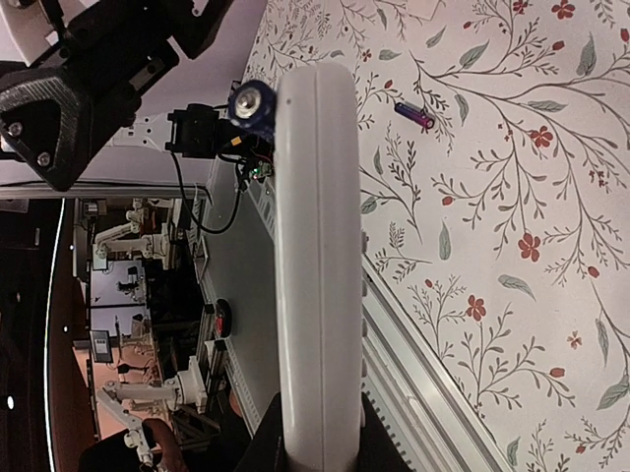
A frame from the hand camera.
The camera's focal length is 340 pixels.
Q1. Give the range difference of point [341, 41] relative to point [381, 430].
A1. 11.4 inches behind.

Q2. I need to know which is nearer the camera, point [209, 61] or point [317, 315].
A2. The nearer one is point [317, 315].

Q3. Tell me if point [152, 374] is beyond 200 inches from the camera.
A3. no

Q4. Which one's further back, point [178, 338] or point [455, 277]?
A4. It's point [178, 338].

